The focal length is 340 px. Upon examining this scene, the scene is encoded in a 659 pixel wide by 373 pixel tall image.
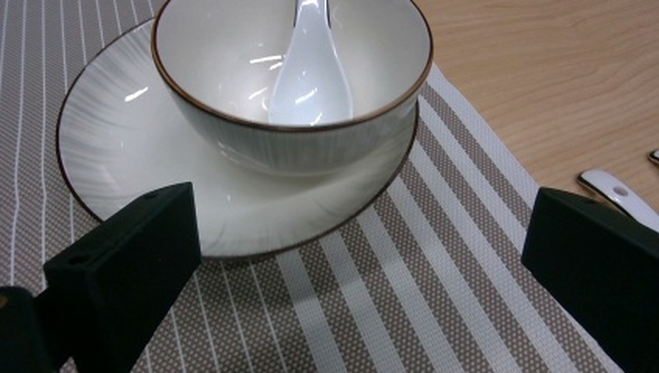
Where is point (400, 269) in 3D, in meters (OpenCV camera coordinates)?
(0.034, 0.040, 0.164)

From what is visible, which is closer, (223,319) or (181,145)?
(223,319)

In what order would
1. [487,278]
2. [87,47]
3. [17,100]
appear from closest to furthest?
1. [487,278]
2. [17,100]
3. [87,47]

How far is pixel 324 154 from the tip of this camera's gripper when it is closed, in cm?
2.7

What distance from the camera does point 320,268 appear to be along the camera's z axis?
163 millimetres

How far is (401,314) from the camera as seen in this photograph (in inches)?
6.02

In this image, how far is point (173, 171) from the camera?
0.587ft

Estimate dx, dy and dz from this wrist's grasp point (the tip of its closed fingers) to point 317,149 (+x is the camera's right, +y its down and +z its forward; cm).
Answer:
(-1.4, -2.1, 0.9)

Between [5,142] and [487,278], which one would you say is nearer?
[487,278]

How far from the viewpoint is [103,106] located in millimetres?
184

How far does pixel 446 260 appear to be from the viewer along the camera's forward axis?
16.7 centimetres

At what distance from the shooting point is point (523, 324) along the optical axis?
15.3cm

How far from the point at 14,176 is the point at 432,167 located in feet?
0.764

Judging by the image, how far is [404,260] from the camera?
16.6 cm

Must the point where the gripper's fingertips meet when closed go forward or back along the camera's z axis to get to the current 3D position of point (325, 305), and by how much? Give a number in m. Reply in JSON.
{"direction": "forward", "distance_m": 0.041}

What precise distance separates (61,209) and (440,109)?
22.5 centimetres

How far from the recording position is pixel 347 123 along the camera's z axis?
0.115 meters

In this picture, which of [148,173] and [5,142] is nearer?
[148,173]

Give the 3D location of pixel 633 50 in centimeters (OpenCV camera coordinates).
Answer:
(23.5, -10.6, 26.0)

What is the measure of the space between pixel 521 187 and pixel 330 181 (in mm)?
110

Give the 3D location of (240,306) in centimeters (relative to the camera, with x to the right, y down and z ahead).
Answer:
(-4.1, 5.4, 15.3)

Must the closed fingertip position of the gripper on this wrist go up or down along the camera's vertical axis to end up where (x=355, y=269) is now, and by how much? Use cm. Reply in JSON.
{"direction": "down", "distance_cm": 3.3}

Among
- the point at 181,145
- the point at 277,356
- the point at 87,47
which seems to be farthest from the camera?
the point at 87,47

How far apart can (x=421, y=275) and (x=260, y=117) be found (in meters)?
0.116

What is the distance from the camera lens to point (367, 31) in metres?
0.170

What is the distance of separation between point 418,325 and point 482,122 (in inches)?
5.31
